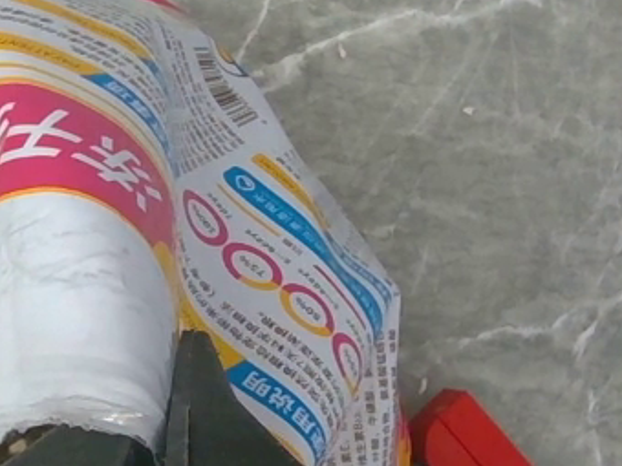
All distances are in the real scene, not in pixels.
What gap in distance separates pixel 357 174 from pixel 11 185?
1.010 feet

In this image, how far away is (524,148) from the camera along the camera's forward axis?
0.459 m

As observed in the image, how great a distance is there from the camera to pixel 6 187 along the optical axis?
5.66 inches

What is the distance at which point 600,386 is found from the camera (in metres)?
0.444

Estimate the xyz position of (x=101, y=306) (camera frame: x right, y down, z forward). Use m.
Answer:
(-0.034, 0.012, 0.124)

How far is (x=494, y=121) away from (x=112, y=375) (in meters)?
0.377

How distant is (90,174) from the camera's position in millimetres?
145

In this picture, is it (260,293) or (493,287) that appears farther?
(493,287)

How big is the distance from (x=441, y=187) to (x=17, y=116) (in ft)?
1.045

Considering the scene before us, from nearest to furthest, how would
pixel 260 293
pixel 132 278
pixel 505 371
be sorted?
pixel 132 278 → pixel 260 293 → pixel 505 371

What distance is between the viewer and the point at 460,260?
442 millimetres

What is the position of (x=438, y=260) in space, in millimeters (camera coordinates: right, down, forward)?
(66, 15, 440)

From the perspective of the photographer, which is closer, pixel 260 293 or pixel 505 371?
pixel 260 293

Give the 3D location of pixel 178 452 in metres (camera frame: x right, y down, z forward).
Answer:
(-0.015, 0.024, 0.086)

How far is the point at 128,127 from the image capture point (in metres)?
0.165

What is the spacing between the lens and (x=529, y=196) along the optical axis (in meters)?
0.455

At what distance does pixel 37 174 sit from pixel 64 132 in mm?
13

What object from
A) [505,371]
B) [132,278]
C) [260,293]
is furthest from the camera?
[505,371]

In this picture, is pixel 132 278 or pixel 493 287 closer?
pixel 132 278

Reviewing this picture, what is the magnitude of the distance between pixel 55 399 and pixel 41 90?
0.249ft

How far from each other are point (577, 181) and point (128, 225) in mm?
367

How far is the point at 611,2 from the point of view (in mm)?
482

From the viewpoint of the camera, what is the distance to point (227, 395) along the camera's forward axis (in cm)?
10.6
